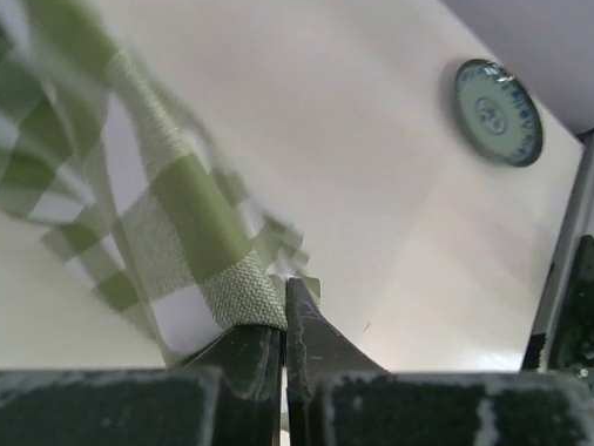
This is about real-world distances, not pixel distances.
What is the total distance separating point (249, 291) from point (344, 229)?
1.068 ft

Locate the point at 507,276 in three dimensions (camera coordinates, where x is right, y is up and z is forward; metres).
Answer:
(0.235, -0.060, 0.510)

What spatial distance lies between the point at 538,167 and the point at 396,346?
34.8cm

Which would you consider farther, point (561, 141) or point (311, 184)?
point (561, 141)

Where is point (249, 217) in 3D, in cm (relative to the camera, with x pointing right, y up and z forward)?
(-4.0, 0.4, 38.4)

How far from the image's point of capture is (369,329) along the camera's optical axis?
0.408 metres

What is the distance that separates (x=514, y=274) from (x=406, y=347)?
0.184 m

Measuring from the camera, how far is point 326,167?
44.3 cm

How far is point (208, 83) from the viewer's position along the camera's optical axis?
0.413 metres

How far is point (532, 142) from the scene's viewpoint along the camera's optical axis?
59.1cm

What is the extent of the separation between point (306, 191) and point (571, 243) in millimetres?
372

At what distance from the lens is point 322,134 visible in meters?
0.453

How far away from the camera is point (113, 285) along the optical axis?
0.321 metres

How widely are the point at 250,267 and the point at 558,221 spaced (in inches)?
23.01

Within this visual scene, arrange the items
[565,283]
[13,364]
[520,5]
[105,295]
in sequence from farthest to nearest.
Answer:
1. [520,5]
2. [565,283]
3. [105,295]
4. [13,364]

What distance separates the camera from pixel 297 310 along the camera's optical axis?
0.363ft

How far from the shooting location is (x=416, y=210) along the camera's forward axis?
1.567 feet

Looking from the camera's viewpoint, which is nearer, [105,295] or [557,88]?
[105,295]

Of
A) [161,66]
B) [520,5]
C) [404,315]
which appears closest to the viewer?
[161,66]

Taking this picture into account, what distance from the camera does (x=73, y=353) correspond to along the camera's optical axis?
298 mm

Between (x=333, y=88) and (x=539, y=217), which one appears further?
(x=539, y=217)

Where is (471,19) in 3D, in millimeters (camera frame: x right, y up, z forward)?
(257, 300, 678)

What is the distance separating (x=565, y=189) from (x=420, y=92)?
251mm
